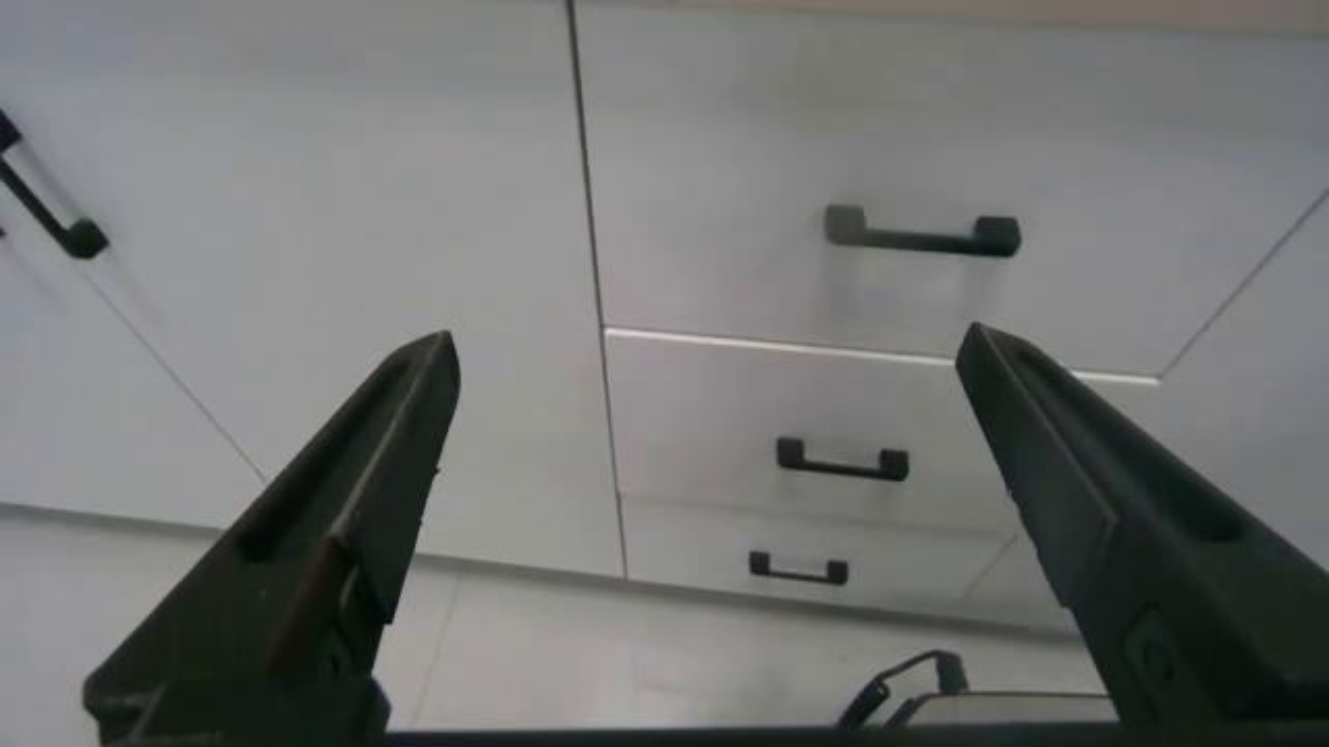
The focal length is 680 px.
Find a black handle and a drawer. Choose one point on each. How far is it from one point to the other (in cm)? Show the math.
Black handle: pixel (993, 241), depth ≈ 36.0 cm
Drawer: pixel (773, 115), depth ≈ 33.0 cm
Offset in the image plane ≈ 13.5 cm
Depth offset = 36.0 − 33.0 = 3.0 cm
Straight-line distance = √(offset in the image plane² + depth offset²) = √(13.5² + 3.0²) = 13.8 cm
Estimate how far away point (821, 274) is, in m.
0.406
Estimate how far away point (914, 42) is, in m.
0.296
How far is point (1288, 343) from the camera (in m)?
0.415
